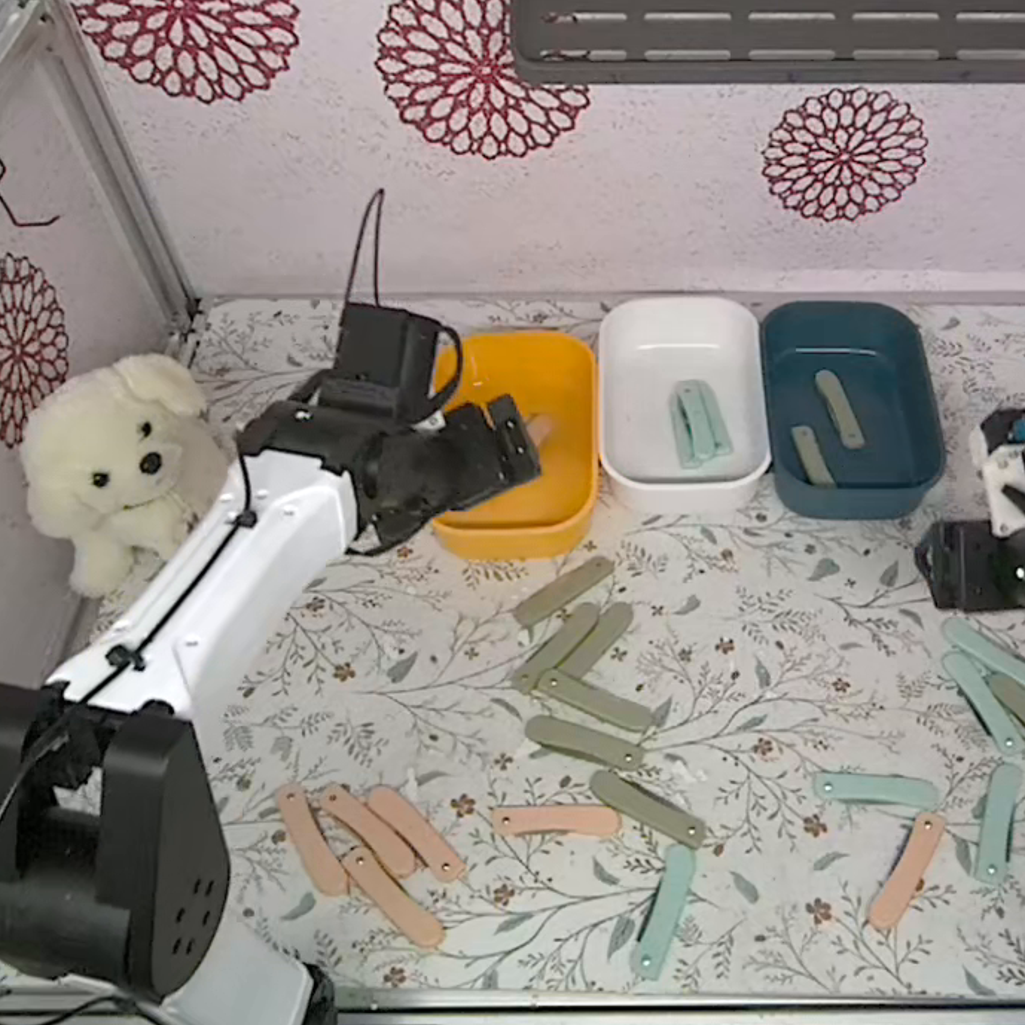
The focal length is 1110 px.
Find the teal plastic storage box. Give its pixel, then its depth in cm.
(885, 360), 115.6 cm
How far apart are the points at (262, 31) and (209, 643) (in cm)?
71.5
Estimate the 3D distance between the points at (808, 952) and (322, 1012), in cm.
34.5
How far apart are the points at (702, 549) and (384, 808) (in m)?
0.357
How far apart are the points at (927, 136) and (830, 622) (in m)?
0.504
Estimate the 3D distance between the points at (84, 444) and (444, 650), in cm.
33.9
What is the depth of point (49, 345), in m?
1.032
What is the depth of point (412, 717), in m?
0.932
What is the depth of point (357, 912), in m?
0.833
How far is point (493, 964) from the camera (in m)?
0.809
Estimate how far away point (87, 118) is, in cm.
105.5
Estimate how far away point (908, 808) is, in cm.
88.8
